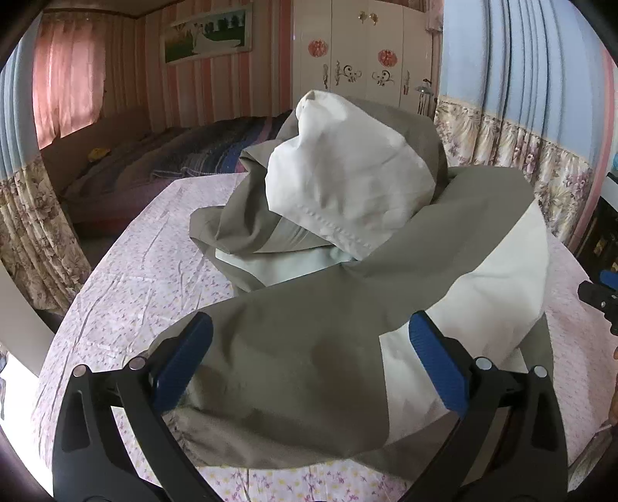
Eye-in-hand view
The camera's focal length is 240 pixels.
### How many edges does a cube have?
Twelve edges

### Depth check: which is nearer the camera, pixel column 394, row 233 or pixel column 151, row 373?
It's pixel column 151, row 373.

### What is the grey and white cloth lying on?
The cloth is lying on a table with a floral cover.

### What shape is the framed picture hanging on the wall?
The framed picture is rectangular.

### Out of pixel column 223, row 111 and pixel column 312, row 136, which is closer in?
I'd say pixel column 312, row 136.

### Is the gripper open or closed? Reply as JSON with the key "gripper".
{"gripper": "open"}

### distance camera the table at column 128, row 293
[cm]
The depth is 25.1 cm.

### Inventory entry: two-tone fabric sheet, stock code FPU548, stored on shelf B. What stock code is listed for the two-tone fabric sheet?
The stock code listed is FPU548.

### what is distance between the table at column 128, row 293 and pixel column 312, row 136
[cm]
About 30.0 cm, straight-line.

